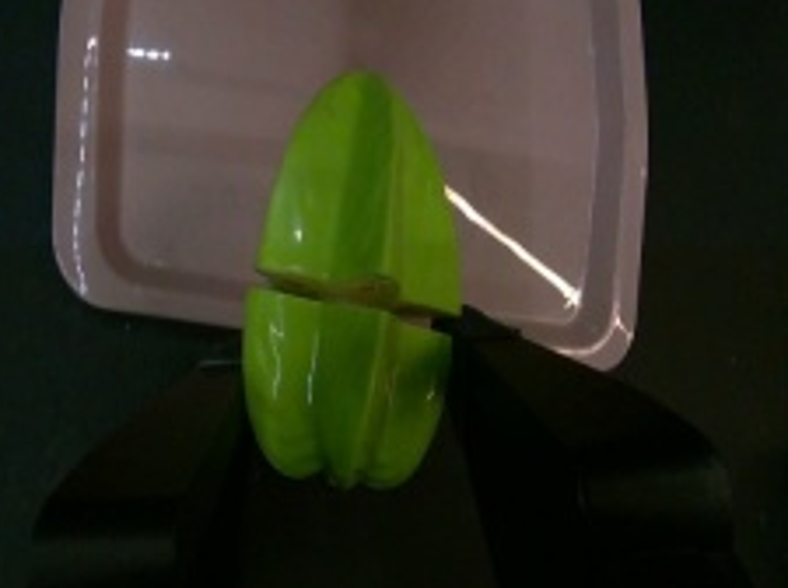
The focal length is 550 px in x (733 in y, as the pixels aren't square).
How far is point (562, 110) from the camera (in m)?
0.213
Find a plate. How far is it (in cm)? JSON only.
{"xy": [208, 8], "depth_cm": 18.2}
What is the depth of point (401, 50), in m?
0.198
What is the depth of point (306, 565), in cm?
17.8
